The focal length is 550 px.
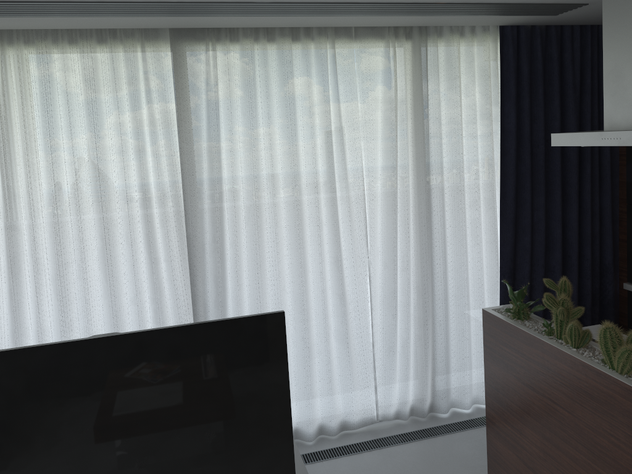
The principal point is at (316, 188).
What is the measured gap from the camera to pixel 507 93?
11.7 feet

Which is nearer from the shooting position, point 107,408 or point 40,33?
point 107,408

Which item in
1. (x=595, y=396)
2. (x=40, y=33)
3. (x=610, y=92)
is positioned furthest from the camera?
(x=40, y=33)

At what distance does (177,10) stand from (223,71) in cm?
63

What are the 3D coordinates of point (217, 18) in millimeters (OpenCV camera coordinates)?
(-508, -878, 2813)

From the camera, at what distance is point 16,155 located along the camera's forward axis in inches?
116

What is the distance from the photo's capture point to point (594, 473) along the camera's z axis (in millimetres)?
2149

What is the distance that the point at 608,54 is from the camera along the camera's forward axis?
232 cm

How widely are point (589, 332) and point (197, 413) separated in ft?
5.30

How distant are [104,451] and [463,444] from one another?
2.28 meters

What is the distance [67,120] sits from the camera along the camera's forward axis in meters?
2.98

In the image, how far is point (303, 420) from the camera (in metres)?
3.43

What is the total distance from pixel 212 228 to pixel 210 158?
41 cm

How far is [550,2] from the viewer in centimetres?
292

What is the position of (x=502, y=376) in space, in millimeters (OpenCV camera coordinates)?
(933, 945, 2734)

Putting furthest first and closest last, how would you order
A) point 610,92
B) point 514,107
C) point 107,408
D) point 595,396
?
point 514,107 → point 610,92 → point 595,396 → point 107,408

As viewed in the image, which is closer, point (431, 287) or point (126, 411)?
point (126, 411)

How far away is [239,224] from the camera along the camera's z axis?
326cm

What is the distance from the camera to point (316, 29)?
3.25 metres

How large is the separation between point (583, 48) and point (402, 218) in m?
1.72

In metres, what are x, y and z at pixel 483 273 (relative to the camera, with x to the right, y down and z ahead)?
(1.13, 0.58, 3.68)

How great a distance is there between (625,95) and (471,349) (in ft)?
6.90

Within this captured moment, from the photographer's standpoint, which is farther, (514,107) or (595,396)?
(514,107)
